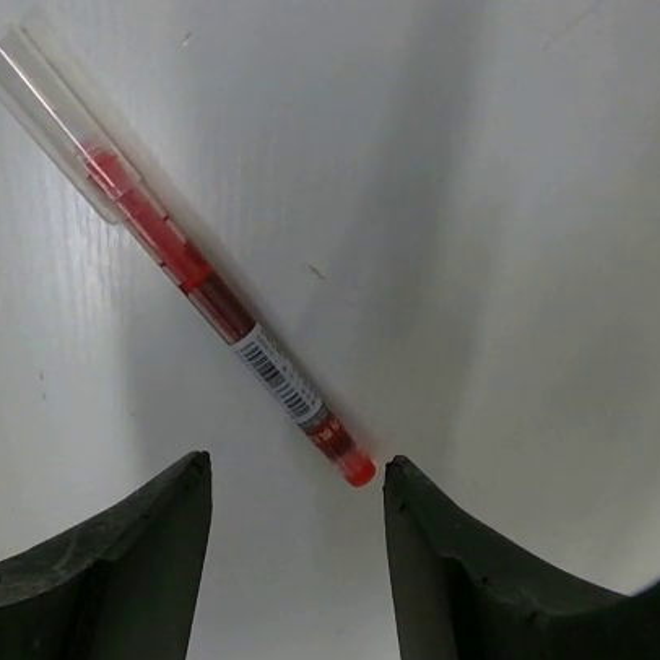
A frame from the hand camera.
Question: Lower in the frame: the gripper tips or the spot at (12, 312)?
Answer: In the frame, the gripper tips appear lower than the spot at (12, 312).

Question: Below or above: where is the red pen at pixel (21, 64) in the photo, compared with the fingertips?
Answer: The red pen at pixel (21, 64) appears above the fingertips in the photo.

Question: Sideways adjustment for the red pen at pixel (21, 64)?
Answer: 6.0 centimeters left, more or less.

